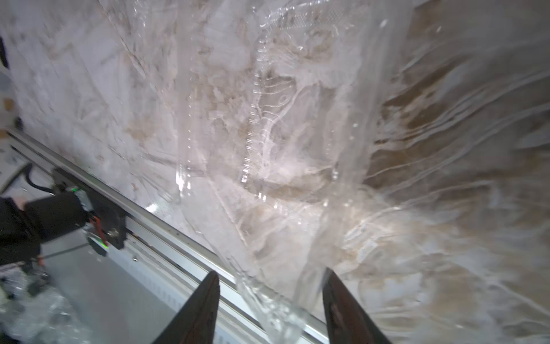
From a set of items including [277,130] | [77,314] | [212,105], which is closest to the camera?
[277,130]

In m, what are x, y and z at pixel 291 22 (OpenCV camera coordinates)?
(0.015, -0.100, 0.139)

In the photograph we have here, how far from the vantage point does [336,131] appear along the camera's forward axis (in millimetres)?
143

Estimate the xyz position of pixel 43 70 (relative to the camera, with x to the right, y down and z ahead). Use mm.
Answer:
(-359, -148, 304)

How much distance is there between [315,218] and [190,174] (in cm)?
14.3

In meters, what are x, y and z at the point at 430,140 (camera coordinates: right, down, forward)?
(0.100, -0.018, 0.121)

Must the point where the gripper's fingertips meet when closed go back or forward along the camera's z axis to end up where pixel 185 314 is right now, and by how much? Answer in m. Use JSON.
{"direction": "back", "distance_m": 0.028}

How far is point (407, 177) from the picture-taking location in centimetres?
13.1

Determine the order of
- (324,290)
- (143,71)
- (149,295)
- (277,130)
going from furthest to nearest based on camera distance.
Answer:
(149,295)
(143,71)
(277,130)
(324,290)

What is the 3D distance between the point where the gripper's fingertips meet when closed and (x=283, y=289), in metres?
0.123

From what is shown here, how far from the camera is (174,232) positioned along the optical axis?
0.256 meters

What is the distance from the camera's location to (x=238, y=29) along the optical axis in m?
0.156

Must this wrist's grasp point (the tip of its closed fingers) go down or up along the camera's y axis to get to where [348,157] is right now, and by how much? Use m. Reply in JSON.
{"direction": "up", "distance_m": 0.060}

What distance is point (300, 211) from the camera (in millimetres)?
170

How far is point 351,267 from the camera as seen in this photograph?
6.40 inches

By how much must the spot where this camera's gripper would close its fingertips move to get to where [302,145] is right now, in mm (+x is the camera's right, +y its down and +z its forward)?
(25, -70, 61)

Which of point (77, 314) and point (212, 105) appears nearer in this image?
point (212, 105)

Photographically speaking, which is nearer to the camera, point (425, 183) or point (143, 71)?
point (425, 183)

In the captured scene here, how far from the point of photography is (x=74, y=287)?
47.5 centimetres

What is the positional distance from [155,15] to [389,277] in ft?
0.994

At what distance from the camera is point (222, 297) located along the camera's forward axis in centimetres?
24.3

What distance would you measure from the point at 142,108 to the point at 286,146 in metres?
0.184

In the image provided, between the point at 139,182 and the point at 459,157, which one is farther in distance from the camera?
the point at 139,182

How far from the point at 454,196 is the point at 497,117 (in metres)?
0.046

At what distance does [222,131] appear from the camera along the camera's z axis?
18.6 cm

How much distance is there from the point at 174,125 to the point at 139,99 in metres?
0.060
